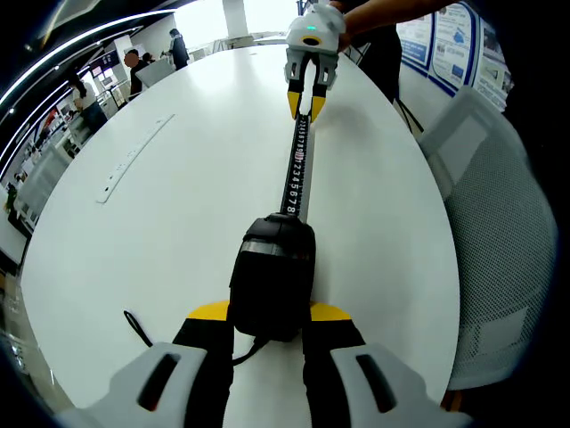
The photo places the spot at (214,314) at a depth of 9.0 cm.
The photo places the blade at (298,164) at a depth of 23.5 cm.
The z-distance from the camera to the spot at (141,322) is 14.1 cm.
Of the case at (272,279) and the spot at (198,304), nearest the camera position is the case at (272,279).
